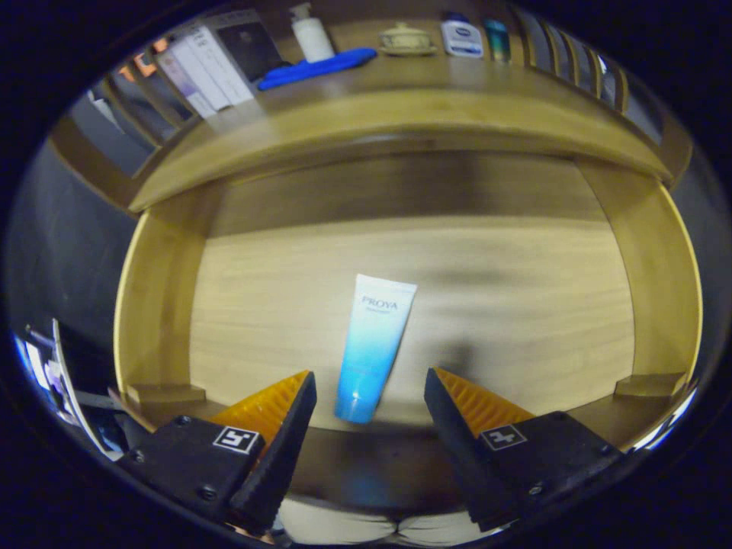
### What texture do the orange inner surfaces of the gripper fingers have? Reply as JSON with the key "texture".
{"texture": "ribbed"}

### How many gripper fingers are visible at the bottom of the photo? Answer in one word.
Two

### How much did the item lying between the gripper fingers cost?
Can't tell from the photo

### What's the depth of the point at <421, 185> in this frame, in mm? Roughly is fine. Return JSON.
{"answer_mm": 236}

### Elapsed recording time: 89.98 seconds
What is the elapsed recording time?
The elapsed recording time is 89.98 seconds.

